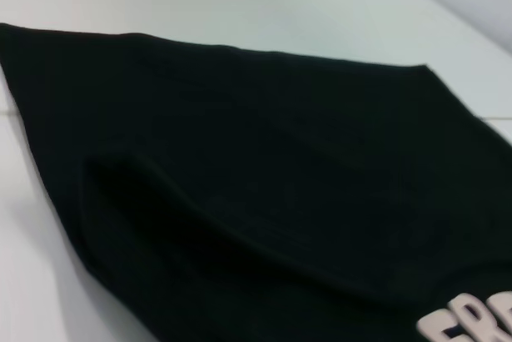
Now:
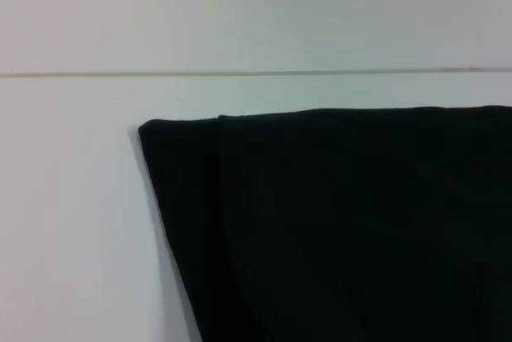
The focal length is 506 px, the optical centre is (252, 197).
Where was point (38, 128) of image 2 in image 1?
out of view
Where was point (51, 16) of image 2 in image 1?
out of view
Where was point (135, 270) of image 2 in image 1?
[5, 273]
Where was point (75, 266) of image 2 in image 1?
out of view
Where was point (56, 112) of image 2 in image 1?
out of view
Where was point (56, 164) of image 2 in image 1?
out of view
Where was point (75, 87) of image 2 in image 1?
out of view
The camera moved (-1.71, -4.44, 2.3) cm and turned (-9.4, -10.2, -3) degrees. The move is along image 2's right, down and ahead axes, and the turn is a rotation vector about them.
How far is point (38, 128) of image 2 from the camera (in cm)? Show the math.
Same point in image 1: out of view, so can't triangulate
Depth by eye ≈ 27.1 cm
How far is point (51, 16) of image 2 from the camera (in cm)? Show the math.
Same point in image 1: out of view, so can't triangulate
Depth by eye ≈ 32.8 cm
